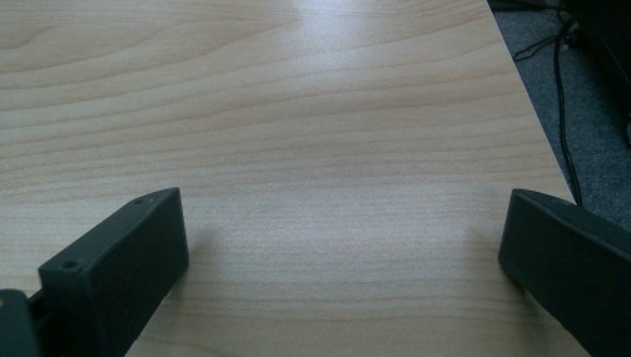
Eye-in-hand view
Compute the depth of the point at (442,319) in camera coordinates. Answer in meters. 0.090 m.
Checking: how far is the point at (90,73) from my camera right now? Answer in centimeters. 13.0 cm.
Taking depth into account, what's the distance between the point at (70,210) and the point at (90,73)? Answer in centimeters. 6.1 cm.
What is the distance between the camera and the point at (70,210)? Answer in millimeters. 104 mm.
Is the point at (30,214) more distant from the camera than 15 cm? No.
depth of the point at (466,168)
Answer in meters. 0.112 m.
